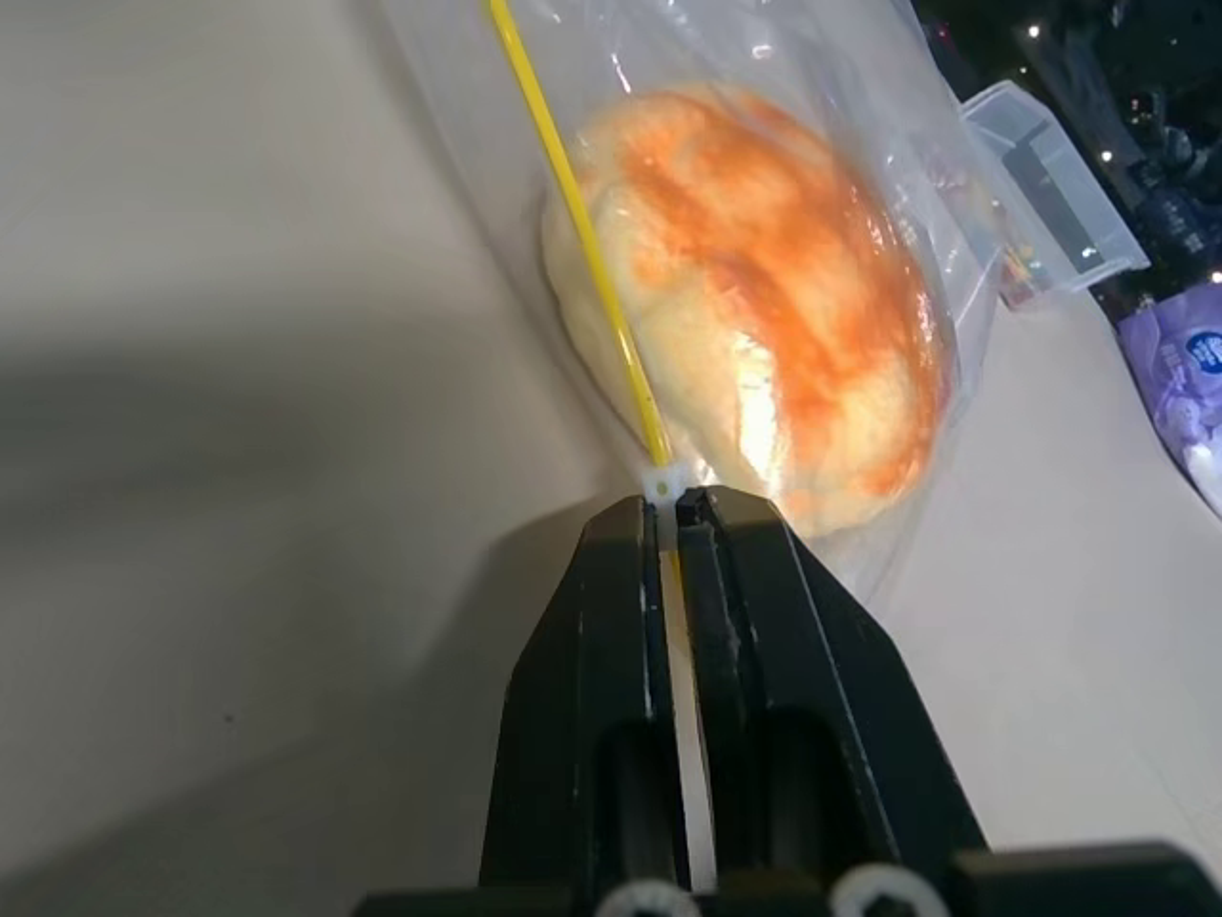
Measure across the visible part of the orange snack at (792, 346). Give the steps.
Actual size ~ 7.7 cm
Endpoints: (697, 87), (857, 522)
Size in the image = sqrt((857 - 697)**2 + (522 - 87)**2) = 463 px
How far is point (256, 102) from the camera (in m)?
0.106
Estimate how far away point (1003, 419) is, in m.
0.256
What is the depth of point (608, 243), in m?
0.108
